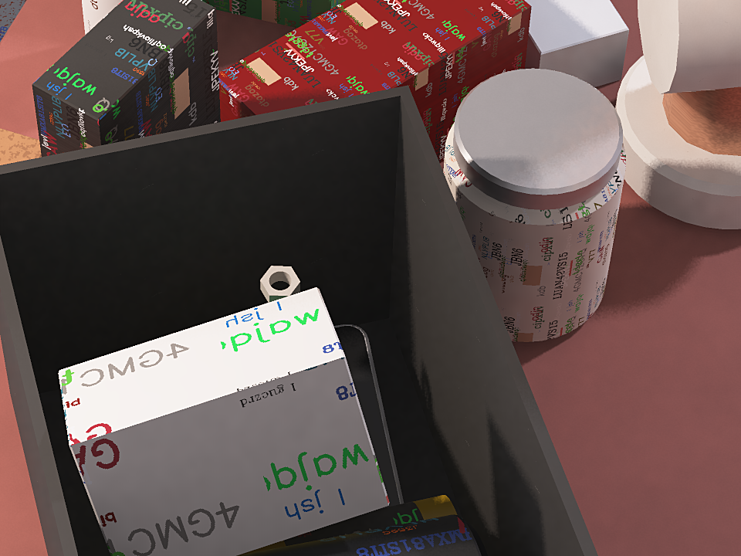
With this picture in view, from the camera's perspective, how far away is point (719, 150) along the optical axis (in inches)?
47.30

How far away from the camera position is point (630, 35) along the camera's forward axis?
1.305 meters

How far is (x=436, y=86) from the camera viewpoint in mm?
1187

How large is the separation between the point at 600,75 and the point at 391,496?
320 millimetres

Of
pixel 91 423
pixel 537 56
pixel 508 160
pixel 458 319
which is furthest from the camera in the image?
pixel 537 56

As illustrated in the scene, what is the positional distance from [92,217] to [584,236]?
0.238 meters

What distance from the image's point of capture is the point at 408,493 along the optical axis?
110.7cm

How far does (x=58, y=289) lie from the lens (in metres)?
1.079

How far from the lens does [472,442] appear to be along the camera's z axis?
1.045 metres

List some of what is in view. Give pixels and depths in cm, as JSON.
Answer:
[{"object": "box", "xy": [223, 434], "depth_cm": 90.8}, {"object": "jar", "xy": [539, 194], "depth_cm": 107.6}]

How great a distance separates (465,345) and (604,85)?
0.310 meters

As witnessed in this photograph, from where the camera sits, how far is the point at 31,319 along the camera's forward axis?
1.090 m

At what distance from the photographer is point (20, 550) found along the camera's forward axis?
1085 mm

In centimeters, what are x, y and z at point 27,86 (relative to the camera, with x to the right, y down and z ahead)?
(-19.0, -10.6, 126.9)

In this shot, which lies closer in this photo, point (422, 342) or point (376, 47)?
point (422, 342)

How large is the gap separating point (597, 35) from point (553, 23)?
25 millimetres

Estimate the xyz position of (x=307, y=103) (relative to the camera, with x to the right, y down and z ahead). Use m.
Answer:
(-0.032, -0.088, 1.152)

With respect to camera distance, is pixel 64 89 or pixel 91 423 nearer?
pixel 91 423
